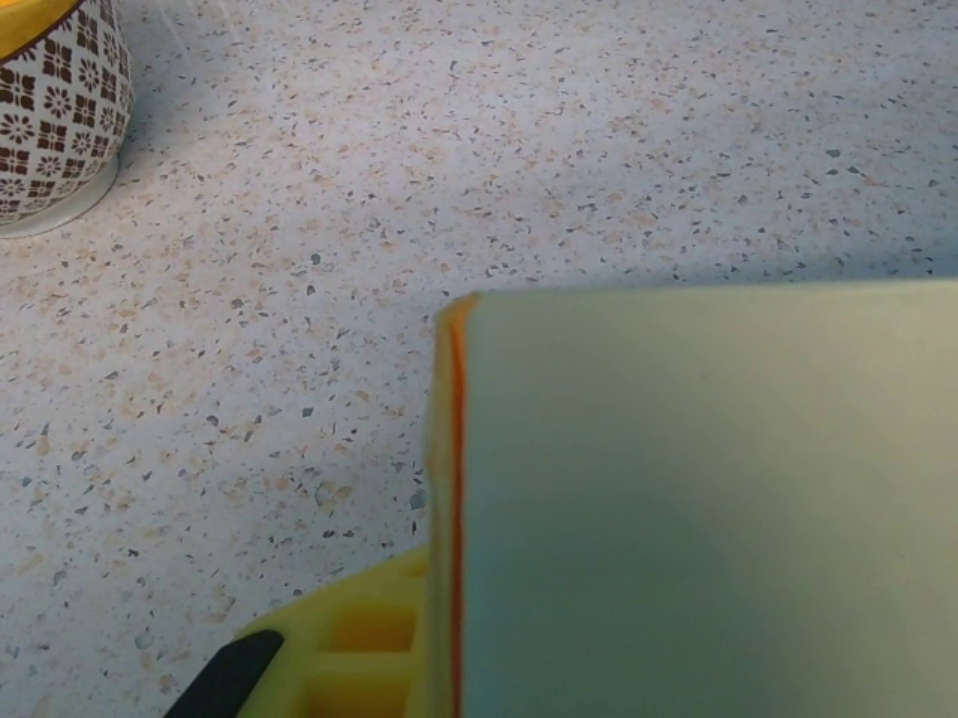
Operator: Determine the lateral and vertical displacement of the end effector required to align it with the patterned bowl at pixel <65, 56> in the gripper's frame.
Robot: Left 11.0 centimeters, then up 7.5 centimeters
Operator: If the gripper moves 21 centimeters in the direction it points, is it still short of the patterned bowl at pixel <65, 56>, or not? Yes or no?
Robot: No
